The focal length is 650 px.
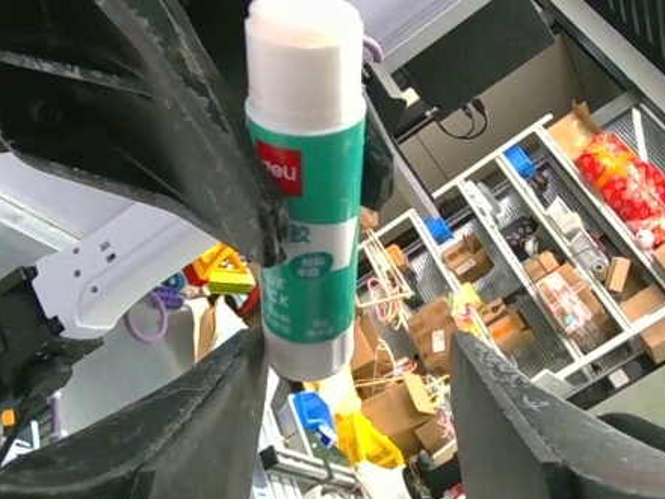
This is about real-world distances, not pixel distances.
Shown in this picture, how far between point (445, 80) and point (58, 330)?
734 millimetres

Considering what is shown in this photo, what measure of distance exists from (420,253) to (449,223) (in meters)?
0.293

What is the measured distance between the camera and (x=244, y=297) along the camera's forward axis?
1159mm

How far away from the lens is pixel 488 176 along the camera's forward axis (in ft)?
14.827

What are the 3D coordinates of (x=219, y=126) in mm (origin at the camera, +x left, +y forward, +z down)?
(18, 105, -20)

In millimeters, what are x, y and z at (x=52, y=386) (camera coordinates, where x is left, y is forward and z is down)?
(219, 518, 108)

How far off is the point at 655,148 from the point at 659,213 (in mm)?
646

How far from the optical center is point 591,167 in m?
3.974

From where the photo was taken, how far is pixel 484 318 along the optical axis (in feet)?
13.119

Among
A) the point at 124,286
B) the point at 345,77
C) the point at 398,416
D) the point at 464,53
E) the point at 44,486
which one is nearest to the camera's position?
the point at 44,486

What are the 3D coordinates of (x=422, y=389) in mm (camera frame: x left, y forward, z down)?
(-457, 3251, 705)

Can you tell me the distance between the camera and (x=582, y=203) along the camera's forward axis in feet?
13.316

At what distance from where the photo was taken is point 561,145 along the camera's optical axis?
166.75 inches

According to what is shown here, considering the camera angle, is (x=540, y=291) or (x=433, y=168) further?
(x=433, y=168)

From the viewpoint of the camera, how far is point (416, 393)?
313.8cm

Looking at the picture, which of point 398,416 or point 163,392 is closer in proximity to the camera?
point 163,392

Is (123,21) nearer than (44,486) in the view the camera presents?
No

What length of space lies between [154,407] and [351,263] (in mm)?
44

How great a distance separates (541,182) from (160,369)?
3801 mm

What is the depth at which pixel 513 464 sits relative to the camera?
8.5 centimetres

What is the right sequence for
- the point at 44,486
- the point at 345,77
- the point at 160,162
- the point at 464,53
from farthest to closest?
the point at 464,53, the point at 160,162, the point at 345,77, the point at 44,486

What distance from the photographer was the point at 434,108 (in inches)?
41.25

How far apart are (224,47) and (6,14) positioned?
4.4 centimetres
